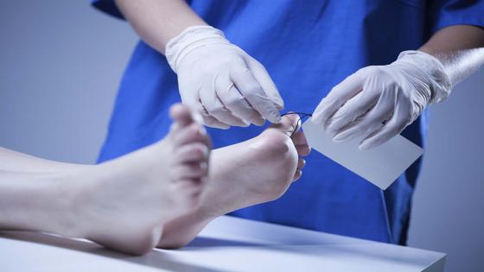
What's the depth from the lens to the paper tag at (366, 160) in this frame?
about 1.066 metres
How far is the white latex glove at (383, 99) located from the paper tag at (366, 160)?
about 0.080 metres
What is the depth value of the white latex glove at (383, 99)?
about 1.045 metres
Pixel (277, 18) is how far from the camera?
about 1.252 metres
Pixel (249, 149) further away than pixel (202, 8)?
no
